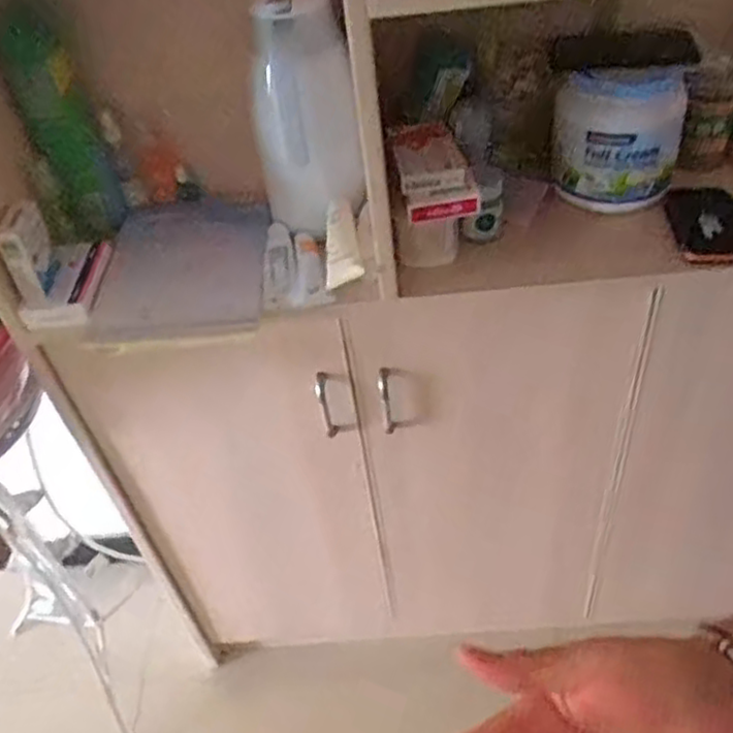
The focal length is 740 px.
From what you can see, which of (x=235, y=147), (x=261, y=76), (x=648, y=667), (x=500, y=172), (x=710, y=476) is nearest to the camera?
(x=648, y=667)

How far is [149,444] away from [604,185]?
0.654m

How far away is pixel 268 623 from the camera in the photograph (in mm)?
1345

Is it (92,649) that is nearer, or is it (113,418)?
(113,418)

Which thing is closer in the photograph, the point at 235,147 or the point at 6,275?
the point at 6,275

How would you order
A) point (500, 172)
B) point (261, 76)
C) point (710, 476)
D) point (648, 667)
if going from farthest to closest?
1. point (710, 476)
2. point (500, 172)
3. point (261, 76)
4. point (648, 667)

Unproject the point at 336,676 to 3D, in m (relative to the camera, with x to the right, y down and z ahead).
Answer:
(-0.061, 0.613, 1.505)

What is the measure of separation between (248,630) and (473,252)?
856 millimetres

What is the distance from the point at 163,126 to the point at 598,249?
53.0 cm

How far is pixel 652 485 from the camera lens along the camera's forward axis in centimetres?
116.2

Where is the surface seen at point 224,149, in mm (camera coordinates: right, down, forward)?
(-177, -272, 908)

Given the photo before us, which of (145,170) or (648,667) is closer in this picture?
(648,667)

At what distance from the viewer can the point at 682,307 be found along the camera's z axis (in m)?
0.848

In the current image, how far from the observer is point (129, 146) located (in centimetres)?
89.5

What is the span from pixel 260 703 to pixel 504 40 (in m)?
1.287

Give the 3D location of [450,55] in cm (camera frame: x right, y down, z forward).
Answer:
(8.6, -31.9, 74.0)

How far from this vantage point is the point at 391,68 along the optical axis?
0.798 meters

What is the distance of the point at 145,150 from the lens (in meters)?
0.902

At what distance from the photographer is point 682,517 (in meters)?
1.212

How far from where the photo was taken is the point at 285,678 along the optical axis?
1493 mm

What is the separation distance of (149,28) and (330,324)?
0.376m

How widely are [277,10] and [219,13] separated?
0.099 meters

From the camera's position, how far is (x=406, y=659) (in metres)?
1.512
